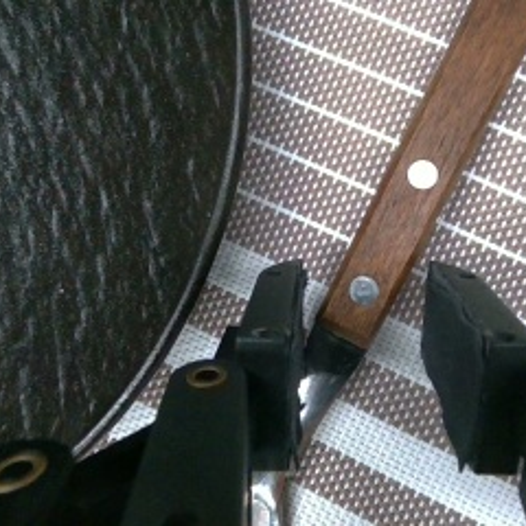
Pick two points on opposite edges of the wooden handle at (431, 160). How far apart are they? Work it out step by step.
Actual span: about 1.2 cm
Opposite edges: (399, 143), (457, 174)
Apparent span = sqrt((457 - 399)^2 + (174 - 143)^2) = 66 px
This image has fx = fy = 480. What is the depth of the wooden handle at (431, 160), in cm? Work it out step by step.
Distance = focal length * actual span / apparent span = 480 * 1.2 / 66 = 8.7 cm
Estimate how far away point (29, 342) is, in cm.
11.0
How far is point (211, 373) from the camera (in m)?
0.07
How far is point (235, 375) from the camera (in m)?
0.07
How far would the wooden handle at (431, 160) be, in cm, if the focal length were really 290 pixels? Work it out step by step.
Distance = focal length * actual span / apparent span = 290 * 1.2 / 66 = 5.3 cm
